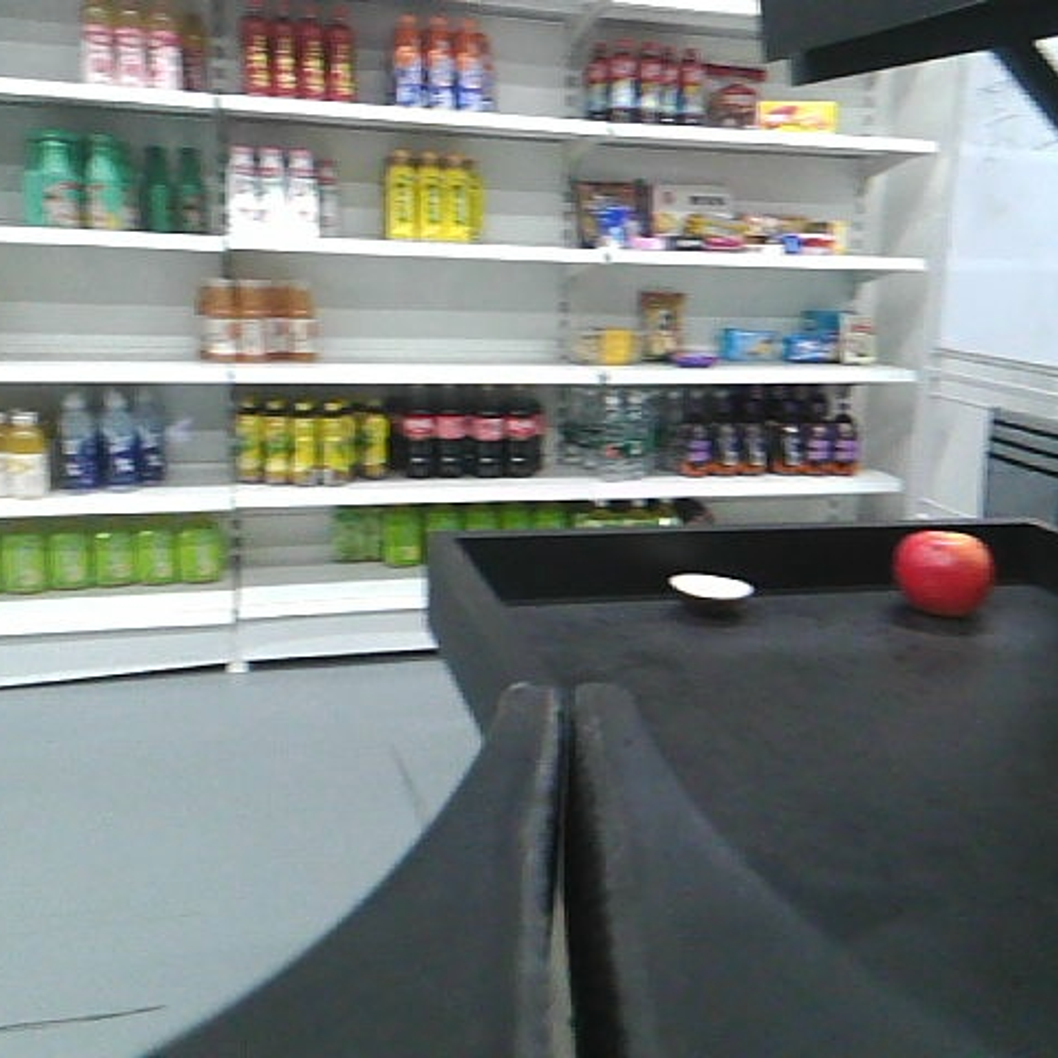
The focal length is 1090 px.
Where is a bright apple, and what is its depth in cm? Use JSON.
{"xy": [946, 571], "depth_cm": 109.1}
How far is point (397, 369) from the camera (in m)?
2.637
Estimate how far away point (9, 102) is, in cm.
239.8
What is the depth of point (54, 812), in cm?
193.1
